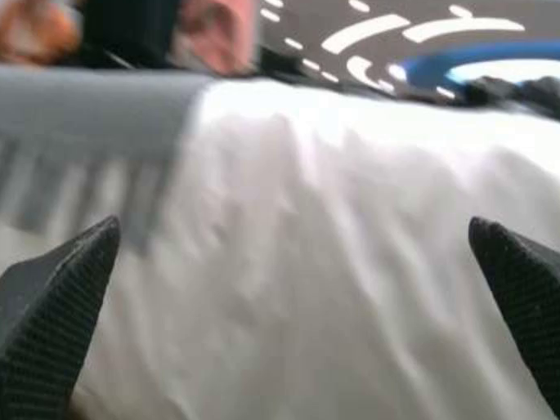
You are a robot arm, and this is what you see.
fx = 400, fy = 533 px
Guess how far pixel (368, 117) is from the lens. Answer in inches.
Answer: 14.2
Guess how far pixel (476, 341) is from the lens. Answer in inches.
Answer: 11.9
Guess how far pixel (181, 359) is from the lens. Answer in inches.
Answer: 14.9
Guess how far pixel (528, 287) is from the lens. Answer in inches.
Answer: 3.9
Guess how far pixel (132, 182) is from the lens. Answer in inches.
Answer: 16.3
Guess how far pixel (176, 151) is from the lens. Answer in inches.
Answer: 15.9
